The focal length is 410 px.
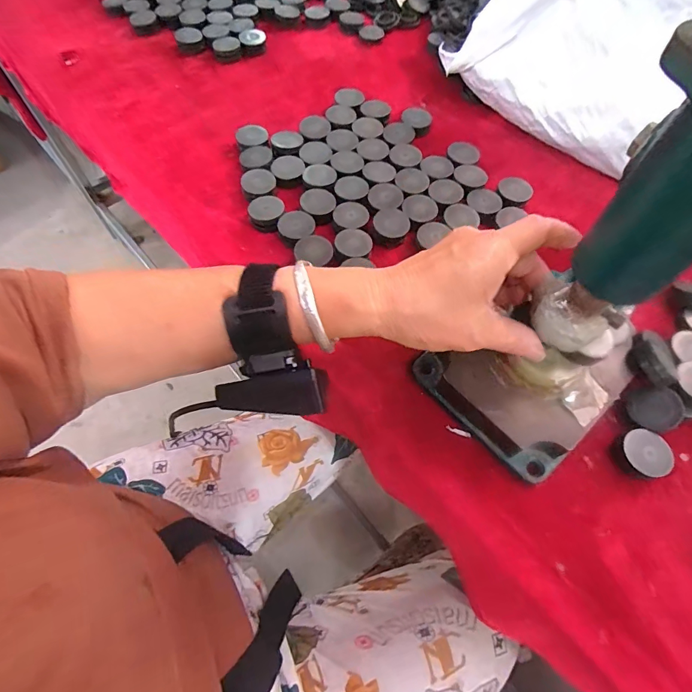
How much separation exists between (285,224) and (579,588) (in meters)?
0.34

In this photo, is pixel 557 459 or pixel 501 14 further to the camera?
pixel 501 14

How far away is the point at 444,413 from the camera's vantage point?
0.976ft

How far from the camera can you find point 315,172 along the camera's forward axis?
0.40m

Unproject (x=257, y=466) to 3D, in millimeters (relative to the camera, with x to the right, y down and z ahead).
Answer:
(-91, 123, 415)

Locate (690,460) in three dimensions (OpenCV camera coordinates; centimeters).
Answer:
(24.7, 8.2, 29.1)

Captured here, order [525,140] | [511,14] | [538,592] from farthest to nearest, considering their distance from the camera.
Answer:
[525,140], [511,14], [538,592]

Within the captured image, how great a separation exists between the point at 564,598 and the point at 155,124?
0.57 metres

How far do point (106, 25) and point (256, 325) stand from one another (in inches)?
22.30

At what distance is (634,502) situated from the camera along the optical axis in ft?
0.91

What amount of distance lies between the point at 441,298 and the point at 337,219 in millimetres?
181

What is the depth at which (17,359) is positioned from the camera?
194mm

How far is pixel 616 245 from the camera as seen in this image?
18.6 cm

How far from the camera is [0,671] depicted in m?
0.15

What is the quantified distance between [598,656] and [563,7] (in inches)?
20.31

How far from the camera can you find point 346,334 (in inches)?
9.81

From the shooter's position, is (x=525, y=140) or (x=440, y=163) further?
(x=525, y=140)

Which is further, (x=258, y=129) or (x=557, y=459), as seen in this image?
(x=258, y=129)

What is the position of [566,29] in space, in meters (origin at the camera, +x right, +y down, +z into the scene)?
(0.206, -0.296, 0.380)

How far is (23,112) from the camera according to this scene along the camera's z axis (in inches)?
36.45

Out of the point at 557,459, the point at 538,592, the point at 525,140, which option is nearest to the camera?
the point at 538,592

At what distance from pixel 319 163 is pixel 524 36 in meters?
0.23

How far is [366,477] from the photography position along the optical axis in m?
0.99
